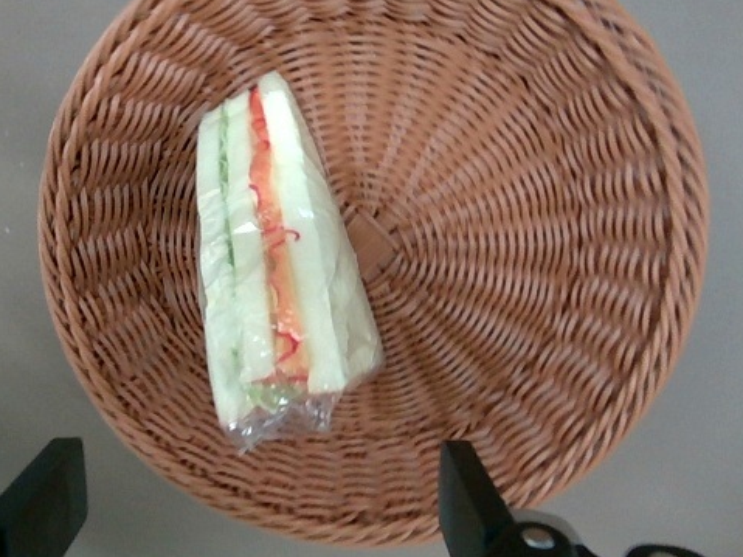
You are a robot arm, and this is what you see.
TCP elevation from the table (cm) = 16.7
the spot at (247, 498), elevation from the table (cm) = 5.1
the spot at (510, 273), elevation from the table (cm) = 2.0
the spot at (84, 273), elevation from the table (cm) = 4.3
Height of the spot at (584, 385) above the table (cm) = 4.2
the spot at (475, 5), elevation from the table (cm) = 3.5
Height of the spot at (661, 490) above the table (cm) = 0.0
